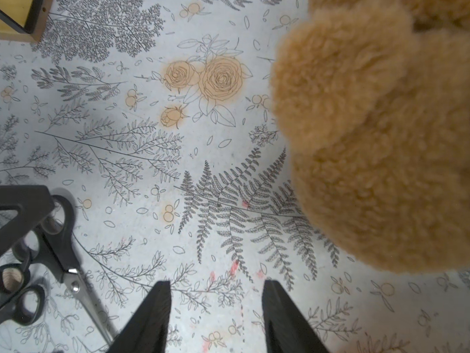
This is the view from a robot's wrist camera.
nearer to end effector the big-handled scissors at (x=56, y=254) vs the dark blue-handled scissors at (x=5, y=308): the big-handled scissors
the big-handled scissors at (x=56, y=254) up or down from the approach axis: down
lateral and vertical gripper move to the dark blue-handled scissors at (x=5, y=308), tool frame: left by 18.5 cm, down by 10.4 cm
